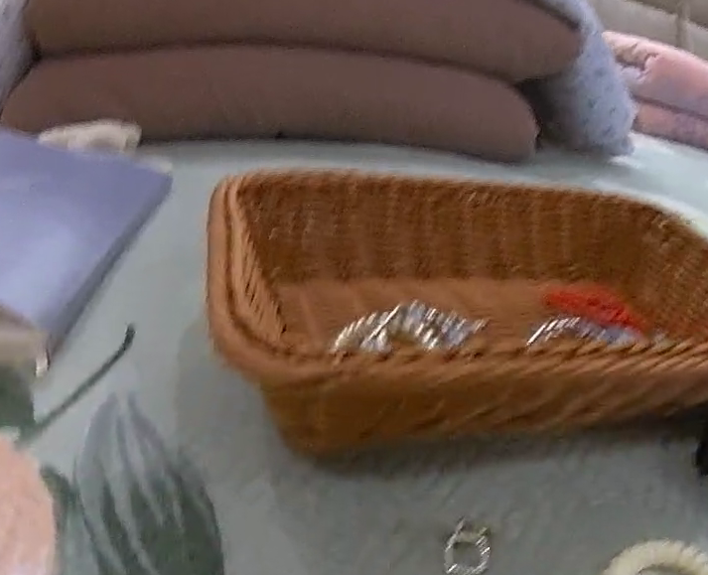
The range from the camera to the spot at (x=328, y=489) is 217 mm.
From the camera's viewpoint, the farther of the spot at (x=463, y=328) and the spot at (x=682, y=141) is the spot at (x=682, y=141).
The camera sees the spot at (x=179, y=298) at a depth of 335 mm.
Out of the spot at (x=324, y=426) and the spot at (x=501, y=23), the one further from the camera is the spot at (x=501, y=23).
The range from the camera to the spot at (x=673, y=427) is 265 mm.
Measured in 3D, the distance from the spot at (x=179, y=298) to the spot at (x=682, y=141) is 1287 mm.
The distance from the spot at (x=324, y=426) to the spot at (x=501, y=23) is 599 mm.
